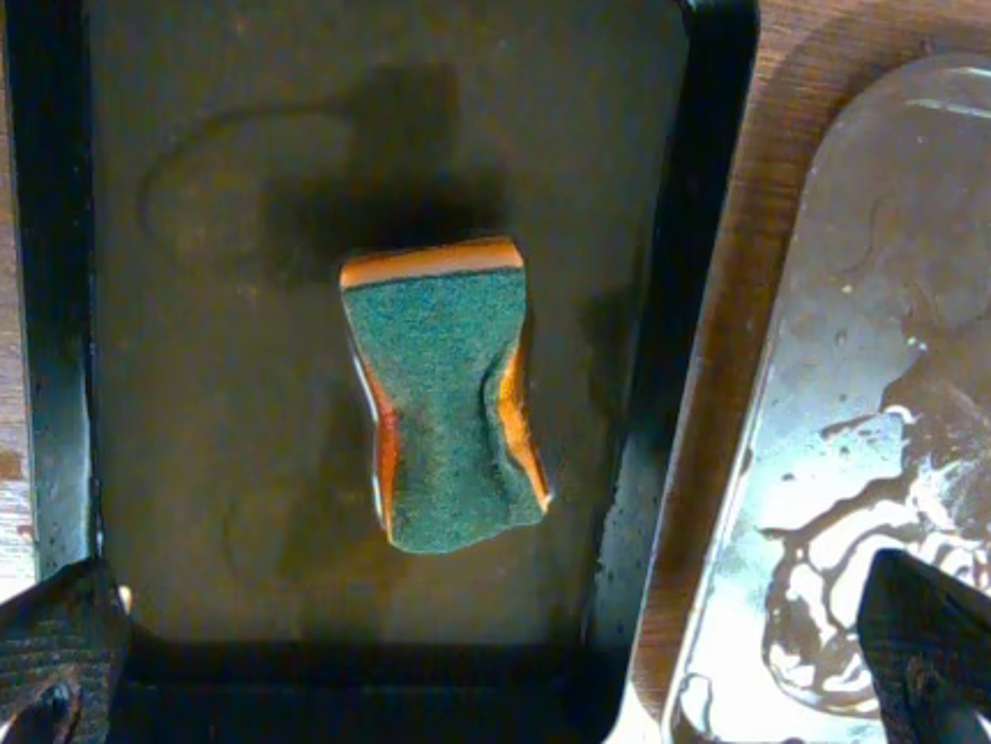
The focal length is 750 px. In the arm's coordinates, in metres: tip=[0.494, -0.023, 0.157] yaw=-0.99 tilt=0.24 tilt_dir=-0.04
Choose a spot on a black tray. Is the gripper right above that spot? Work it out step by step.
Black tray: pixel (38, 261)
Going straight down, the gripper lands at: (433, 329)
Offset right in the image ~ -0.108 m
Offset up in the image ~ 0.021 m
Image right, in the arm's axes = (cos(yaw), sin(yaw)) = (cos(-0.99), sin(-0.99)) = (0.549, -0.836)
Image up, in the arm's axes = (-sin(yaw), cos(yaw)) = (0.836, 0.549)
Move = offset right * image right + offset up * image up = -0.108 * (0.549, -0.836) + 0.021 * (0.836, 0.549) = (-0.042, 0.102) m
Goal = tip + move = (0.494, -0.023) + (-0.042, 0.102) = (0.452, 0.079) m
Distance to move = sqrt((-0.042)**2 + 0.102**2) = 0.110 m
Lined up (within 0.02 m)? 0.110 >= 0.02, so no
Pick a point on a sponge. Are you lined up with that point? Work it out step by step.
Sponge: pixel (445, 397)
Going straight down, the gripper lands at: (433, 329)
Offset right in the image ~ 0.003 m
Offset up in the image ~ -0.022 m
Image right, in the arm's axes = (cos(yaw), sin(yaw)) = (cos(-0.99), sin(-0.99)) = (0.549, -0.836)
Image up, in the arm's axes = (-sin(yaw), cos(yaw)) = (0.836, 0.549)
Move = offset right * image right + offset up * image up = 0.003 * (0.549, -0.836) + (-0.022) * (0.836, 0.549) = (-0.017, -0.015) m
Goal = tip + move = (0.494, -0.023) + (-0.017, -0.015) = (0.477, -0.038) m
Distance to move = sqrt((-0.017)**2 + (-0.015)**2) = 0.023 m
Lined up (within 0.02 m)? 0.023 >= 0.02, so no
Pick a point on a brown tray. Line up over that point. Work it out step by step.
Brown tray: pixel (957, 330)
Going straight down, the gripper lands at: (433, 329)
Offset right in the image ~ 0.200 m
Offset up in the image ~ -0.014 m
Image right, in the arm's axes = (cos(yaw), sin(yaw)) = (cos(-0.99), sin(-0.99)) = (0.549, -0.836)
Image up, in the arm's axes = (-sin(yaw), cos(yaw)) = (0.836, 0.549)
Move = offset right * image right + offset up * image up = 0.200 * (0.549, -0.836) + (-0.014) * (0.836, 0.549) = (0.098, -0.175) m
Goal = tip + move = (0.494, -0.023) + (0.098, -0.175) = (0.592, -0.198) m
Distance to move = sqrt(0.098**2 + (-0.175)**2) = 0.201 m
Lined up before moving (within 0.02 m)? 0.201 >= 0.02, so no
